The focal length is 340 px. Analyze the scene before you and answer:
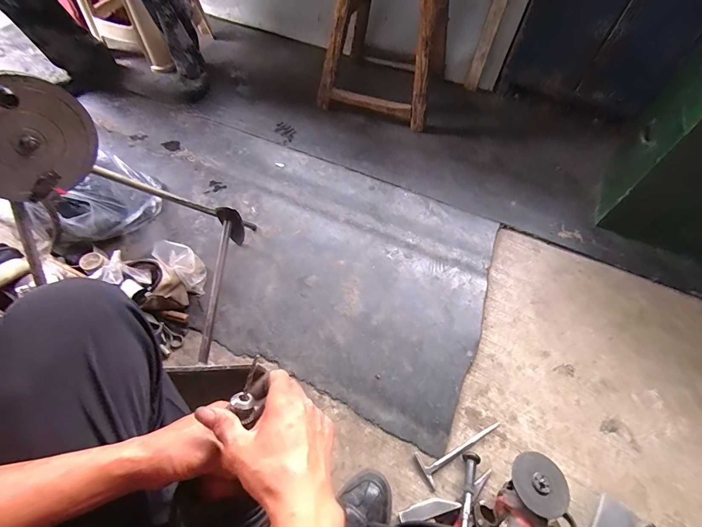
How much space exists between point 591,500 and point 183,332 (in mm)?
852

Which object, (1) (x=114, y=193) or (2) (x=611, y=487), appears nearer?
(2) (x=611, y=487)

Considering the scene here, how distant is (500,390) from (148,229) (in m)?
0.895

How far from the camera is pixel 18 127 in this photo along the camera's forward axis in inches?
16.75

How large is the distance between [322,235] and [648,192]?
75.7cm

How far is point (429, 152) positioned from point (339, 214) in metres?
0.339

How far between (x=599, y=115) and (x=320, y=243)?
946mm

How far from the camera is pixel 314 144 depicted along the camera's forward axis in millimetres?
1033

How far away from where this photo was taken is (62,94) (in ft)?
1.468

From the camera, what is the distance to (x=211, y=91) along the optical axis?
1.156 meters

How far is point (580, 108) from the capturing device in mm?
1064

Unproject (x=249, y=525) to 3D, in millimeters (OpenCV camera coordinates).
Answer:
(-108, 279, 366)

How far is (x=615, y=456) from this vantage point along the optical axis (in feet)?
2.179

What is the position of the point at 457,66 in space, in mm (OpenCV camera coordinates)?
(347, -642, 1125)

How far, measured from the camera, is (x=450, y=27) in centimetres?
101.1

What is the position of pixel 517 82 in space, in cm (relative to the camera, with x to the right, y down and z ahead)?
(52.6, -57.2, 109.0)

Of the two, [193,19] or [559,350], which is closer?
[559,350]

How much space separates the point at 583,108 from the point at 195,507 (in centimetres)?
134.1

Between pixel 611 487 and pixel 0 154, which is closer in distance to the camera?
pixel 0 154

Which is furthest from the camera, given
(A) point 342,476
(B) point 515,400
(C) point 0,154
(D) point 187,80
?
(D) point 187,80

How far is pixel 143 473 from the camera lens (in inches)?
12.22

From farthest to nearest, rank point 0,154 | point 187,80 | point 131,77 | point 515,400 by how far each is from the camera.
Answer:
1. point 131,77
2. point 187,80
3. point 515,400
4. point 0,154

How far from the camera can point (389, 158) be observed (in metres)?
1.027
